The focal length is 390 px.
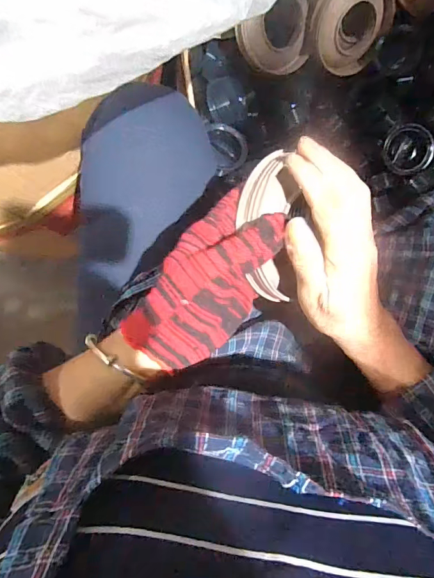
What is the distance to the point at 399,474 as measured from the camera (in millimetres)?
196

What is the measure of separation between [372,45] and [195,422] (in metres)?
0.620

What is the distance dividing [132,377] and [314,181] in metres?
0.195

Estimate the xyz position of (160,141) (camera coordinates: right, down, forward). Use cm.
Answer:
(-4.9, -13.3, 36.4)

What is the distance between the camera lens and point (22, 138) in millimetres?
364

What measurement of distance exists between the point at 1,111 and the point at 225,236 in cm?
15.3

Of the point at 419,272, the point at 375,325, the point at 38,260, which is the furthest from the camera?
the point at 38,260

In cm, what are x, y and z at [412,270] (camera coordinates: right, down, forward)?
(21.6, -2.0, 41.6)

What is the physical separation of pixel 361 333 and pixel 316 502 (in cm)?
15.9

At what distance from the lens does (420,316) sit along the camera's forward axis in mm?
398

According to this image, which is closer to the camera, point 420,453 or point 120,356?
point 420,453

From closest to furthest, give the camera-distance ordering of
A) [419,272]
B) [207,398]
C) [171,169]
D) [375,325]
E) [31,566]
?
[31,566], [207,398], [375,325], [171,169], [419,272]

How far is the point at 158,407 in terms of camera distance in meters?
0.236

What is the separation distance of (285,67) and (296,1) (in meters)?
0.078

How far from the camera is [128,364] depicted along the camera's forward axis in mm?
281

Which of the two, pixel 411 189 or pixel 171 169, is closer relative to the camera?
pixel 171 169

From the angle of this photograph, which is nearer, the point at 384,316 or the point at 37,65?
the point at 37,65

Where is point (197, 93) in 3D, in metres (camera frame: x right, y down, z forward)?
(-0.026, -0.280, 0.574)

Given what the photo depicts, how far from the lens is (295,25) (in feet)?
1.824

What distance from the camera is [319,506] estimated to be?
0.597 ft

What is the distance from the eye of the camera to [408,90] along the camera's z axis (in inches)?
22.88

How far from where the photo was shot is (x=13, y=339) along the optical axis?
2.720 ft
